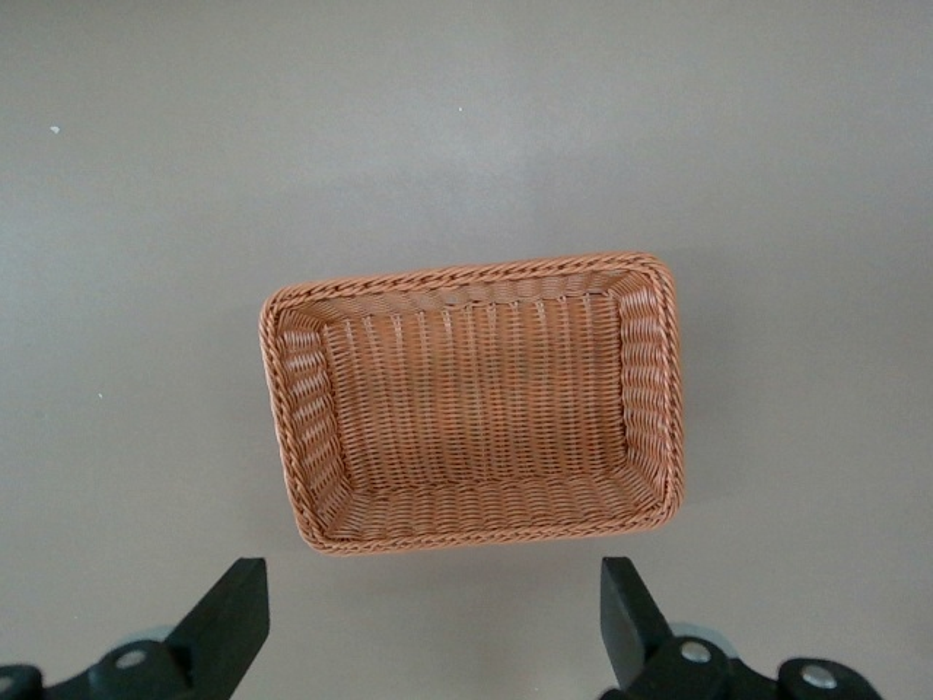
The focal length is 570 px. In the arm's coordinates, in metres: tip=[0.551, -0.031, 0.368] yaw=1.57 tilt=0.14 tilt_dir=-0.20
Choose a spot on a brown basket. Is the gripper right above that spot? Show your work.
Brown basket: pixel (468, 277)
Spot straight below the gripper: (470, 336)
Gap right in the image ≈ 0.001 m
Gap up in the image ≈ 0.059 m
Image right, in the arm's axes = (cos(yaw), sin(yaw)) = (cos(1.57), sin(1.57)) = (0.001, 1.000)
Image up, in the arm's axes = (-sin(yaw), cos(yaw)) = (-1.000, 0.001)
Move = gap right · image right + gap up · image up = 0.001 · (0.001, 1.000) + 0.059 · (-1.000, 0.001) = (-0.059, 0.001) m
Goal = tip + move = (0.551, -0.031) + (-0.059, 0.001) = (0.492, -0.030) m
Length of the move = √((-0.059)² + 0.001²) = 0.059 m
Lined up (within 0.02 m)? 0.059 ≥ 0.02, so no
